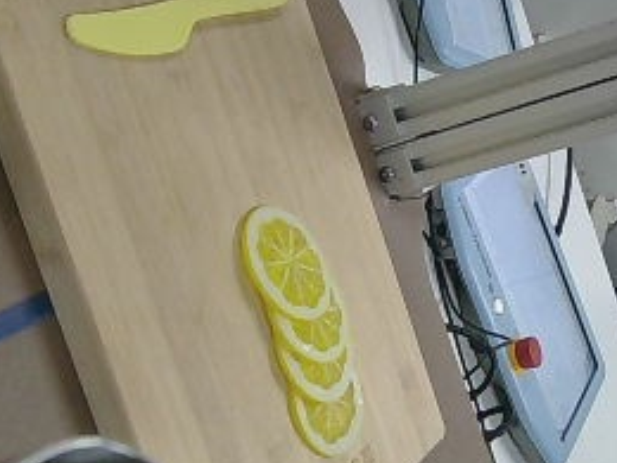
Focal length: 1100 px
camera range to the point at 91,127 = 45 cm
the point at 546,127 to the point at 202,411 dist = 27 cm
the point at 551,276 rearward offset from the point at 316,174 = 52 cm
